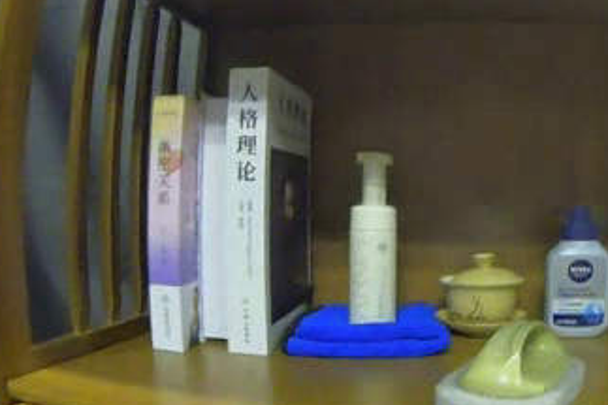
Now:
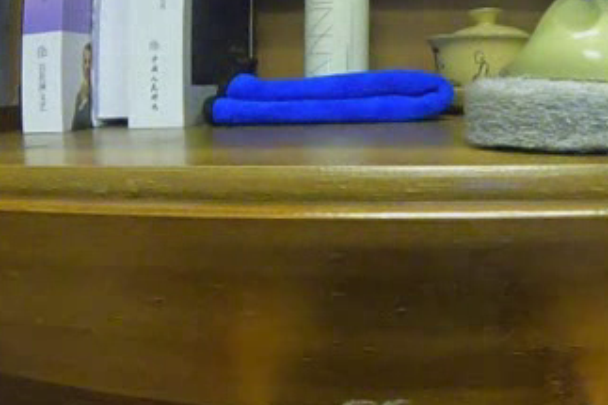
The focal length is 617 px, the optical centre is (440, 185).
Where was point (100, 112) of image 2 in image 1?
[207, 333]
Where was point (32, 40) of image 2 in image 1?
[157, 289]
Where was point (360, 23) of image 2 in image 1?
[389, 276]
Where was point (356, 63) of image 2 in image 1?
[386, 305]
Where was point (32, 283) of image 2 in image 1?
out of view
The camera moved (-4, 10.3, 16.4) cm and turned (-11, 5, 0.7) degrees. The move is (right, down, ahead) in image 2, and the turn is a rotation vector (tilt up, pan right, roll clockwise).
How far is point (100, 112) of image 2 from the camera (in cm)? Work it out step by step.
Same point in image 1: (207, 333)
Lens distortion: too large to triangulate
Depth ≈ 32.7 cm
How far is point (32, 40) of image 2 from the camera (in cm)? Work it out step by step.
Same point in image 1: (157, 289)
Lens distortion: too large to triangulate
Depth ≈ 28.2 cm
